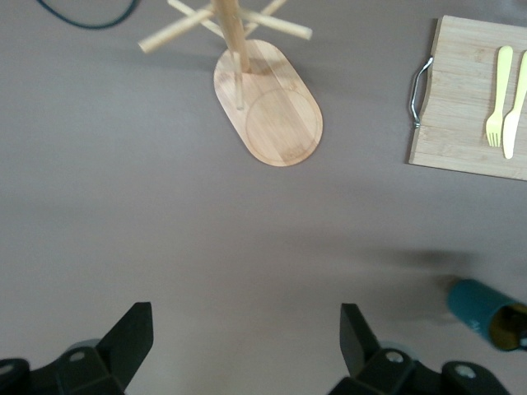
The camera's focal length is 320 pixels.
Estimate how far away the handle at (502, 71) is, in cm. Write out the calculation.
Actual size: about 10.2 cm
Endpoints: (497, 111), (506, 45)
Apparent size = sqrt((506 - 497)^2 + (111 - 45)^2) = 67 px
Distance from the camera = focal length * actual size / apparent size = 320 * 10.2 / 67 = 48.7 cm
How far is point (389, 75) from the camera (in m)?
0.535
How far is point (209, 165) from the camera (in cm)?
55.7
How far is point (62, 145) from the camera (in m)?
0.549
